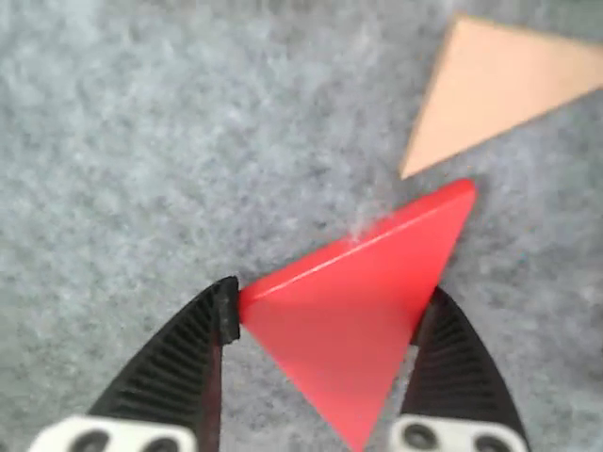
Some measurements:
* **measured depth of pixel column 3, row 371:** 0.157 meters
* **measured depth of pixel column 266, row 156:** 0.106 meters
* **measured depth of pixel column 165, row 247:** 0.122 meters
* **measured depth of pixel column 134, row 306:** 0.135 meters
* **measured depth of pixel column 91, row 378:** 0.153 meters
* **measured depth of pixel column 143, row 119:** 0.104 meters
